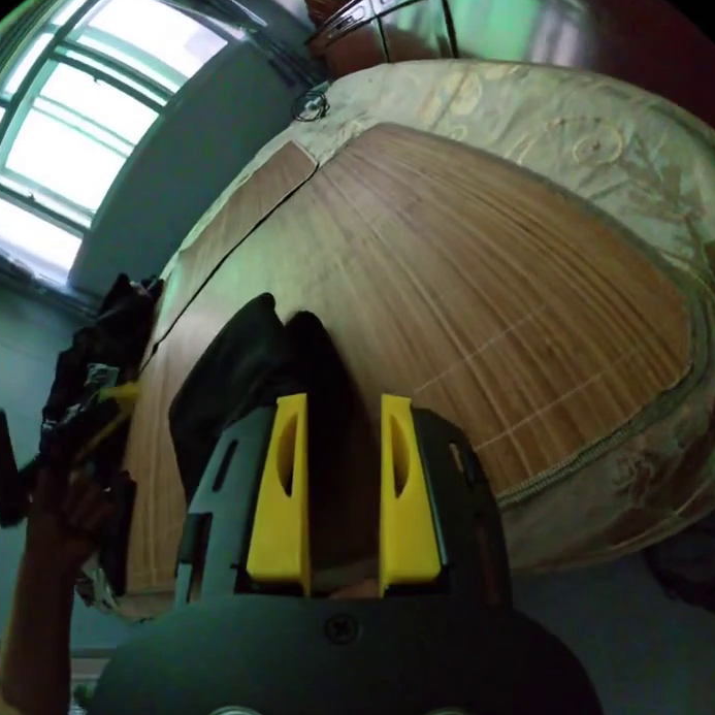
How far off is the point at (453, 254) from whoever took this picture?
26.8 centimetres

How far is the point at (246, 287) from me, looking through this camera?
53.3 centimetres

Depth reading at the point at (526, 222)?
23.1 centimetres

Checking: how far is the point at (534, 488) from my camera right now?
14.6 centimetres

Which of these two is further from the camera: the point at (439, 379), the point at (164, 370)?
The point at (164, 370)

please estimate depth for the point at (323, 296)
36.5 centimetres

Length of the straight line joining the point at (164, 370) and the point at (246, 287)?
36.0 centimetres

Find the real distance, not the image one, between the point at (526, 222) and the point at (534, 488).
22.6 centimetres

